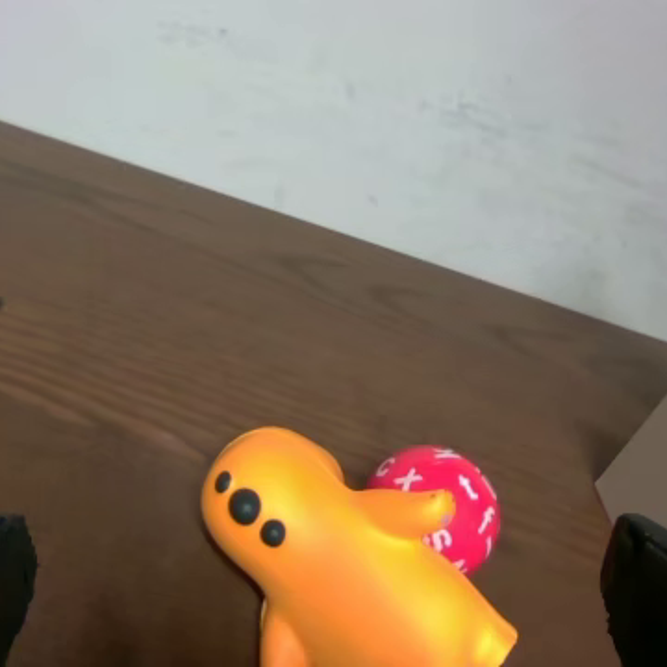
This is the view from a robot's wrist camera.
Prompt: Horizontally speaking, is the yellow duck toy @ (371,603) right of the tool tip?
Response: Yes.

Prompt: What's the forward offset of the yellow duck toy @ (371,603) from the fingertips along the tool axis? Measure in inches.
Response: About 3.2in.

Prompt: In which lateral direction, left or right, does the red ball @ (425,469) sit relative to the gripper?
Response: Right.

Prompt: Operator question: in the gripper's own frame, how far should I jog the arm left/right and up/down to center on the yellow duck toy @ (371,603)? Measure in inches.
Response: Right 0.9in, then down 4.3in.

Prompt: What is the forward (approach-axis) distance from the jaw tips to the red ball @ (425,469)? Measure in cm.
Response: About 15.0cm.

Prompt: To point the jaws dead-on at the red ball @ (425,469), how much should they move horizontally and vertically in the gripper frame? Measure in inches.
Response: Right 2.1in, then down 4.1in.

